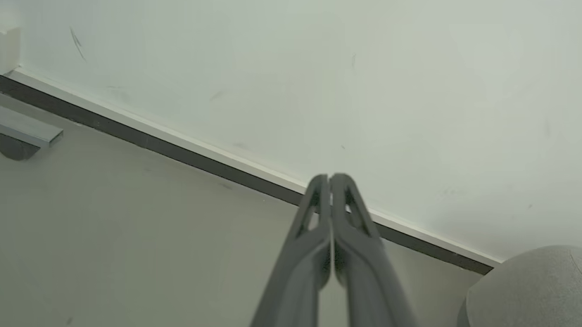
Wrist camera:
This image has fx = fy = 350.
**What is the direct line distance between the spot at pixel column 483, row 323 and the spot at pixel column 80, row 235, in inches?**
About 28.1 inches apart.

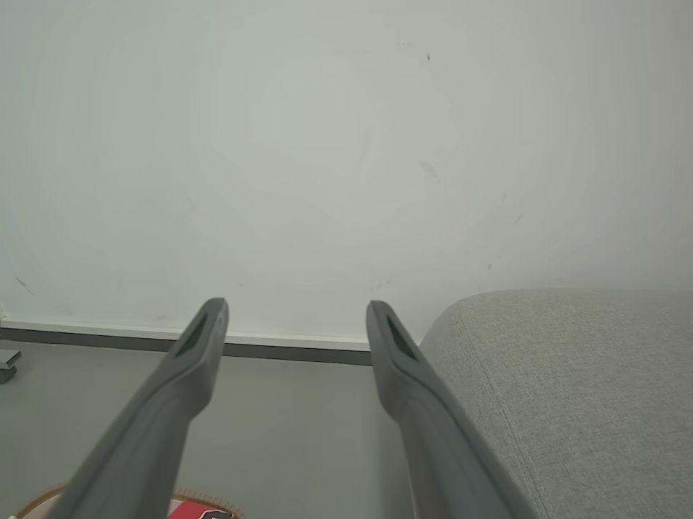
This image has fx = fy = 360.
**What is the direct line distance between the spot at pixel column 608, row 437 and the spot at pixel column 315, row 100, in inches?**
About 21.5 inches apart.

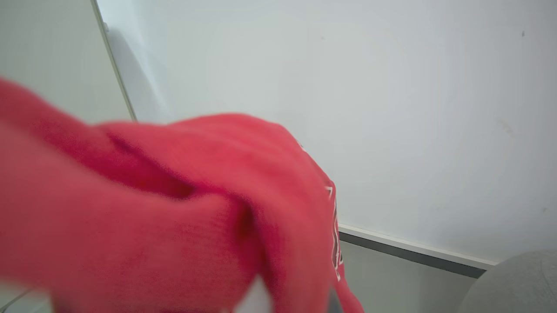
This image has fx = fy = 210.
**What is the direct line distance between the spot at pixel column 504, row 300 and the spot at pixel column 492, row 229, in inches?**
About 12.2 inches apart.

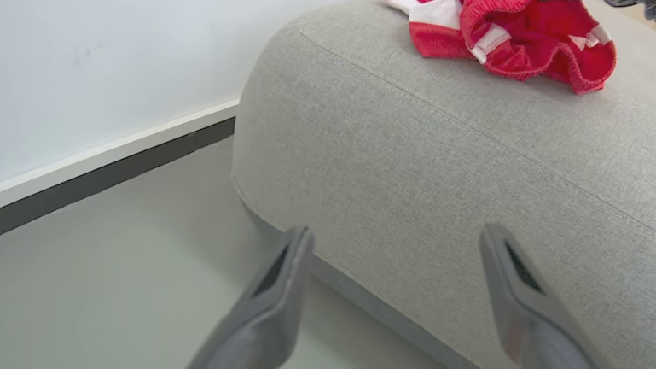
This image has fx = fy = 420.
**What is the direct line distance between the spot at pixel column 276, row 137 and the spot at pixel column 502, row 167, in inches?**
About 9.2 inches apart.

